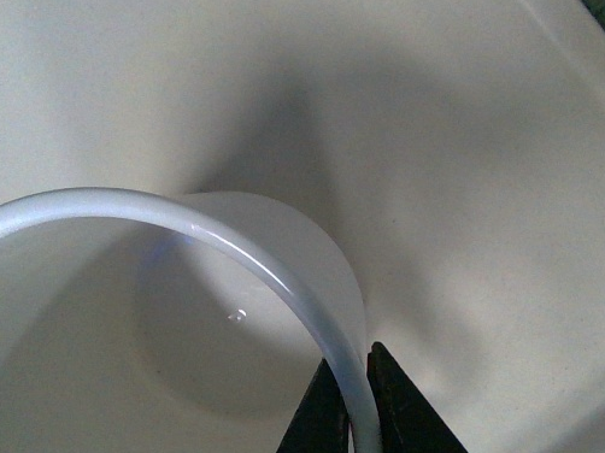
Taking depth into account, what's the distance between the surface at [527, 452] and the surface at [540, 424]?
Roughly 1.1 cm
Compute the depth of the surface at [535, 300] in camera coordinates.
Roughly 16.4 cm
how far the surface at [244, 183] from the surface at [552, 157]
Roughly 10.8 cm
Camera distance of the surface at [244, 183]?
Roughly 16.8 cm
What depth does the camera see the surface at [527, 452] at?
Roughly 16.3 cm
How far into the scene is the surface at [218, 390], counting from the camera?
Roughly 16.6 cm
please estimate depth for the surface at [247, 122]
Roughly 16.8 cm
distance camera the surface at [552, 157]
Roughly 16.5 cm
